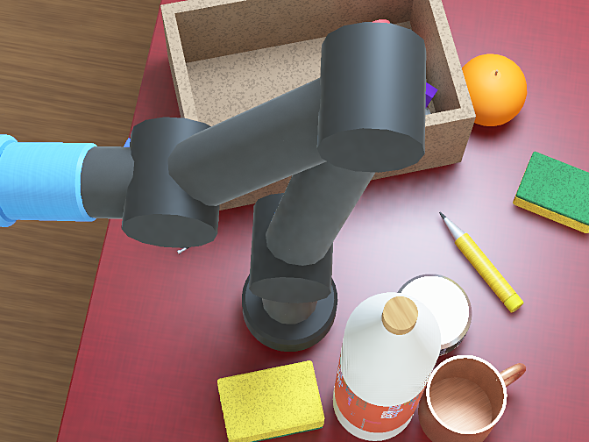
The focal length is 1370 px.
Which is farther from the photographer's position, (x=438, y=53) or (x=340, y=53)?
(x=438, y=53)

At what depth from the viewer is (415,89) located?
97.9 centimetres

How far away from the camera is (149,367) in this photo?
1.460m

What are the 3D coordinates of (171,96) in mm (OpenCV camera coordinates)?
(-142, -144, 1575)

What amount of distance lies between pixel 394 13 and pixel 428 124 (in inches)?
8.16

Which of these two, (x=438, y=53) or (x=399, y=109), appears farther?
(x=438, y=53)

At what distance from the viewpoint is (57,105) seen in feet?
7.544

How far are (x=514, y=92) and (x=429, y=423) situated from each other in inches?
15.05

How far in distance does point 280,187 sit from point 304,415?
25.7cm

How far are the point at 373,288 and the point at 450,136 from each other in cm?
18.6

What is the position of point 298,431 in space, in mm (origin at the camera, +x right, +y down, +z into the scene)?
(4, 221, 1432)

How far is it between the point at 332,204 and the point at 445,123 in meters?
0.352

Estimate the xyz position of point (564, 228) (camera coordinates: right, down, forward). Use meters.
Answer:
(0.302, 0.008, 1.525)

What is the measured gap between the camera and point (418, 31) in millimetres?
1575

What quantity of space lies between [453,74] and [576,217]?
0.693ft

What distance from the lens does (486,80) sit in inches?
59.34

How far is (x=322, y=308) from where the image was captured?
145.0 cm

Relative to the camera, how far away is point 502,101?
4.946 feet

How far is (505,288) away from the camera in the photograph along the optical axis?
4.853 ft

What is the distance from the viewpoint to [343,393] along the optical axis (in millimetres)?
1339
